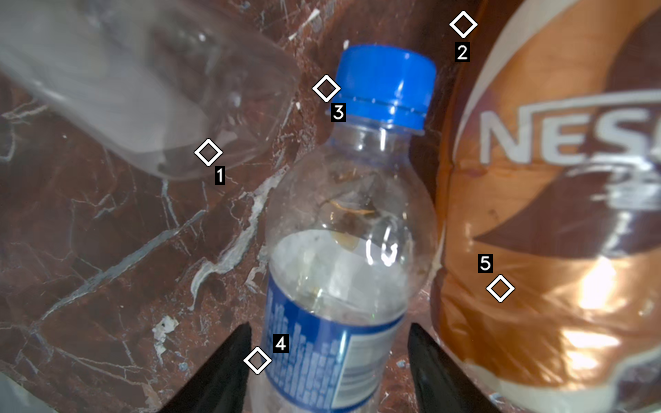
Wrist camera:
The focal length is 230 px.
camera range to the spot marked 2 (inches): 3.5
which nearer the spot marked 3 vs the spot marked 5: spot marked 5
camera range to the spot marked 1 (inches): 4.9
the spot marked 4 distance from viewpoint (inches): 4.5
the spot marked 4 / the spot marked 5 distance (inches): 4.3
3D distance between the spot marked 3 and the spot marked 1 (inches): 2.8
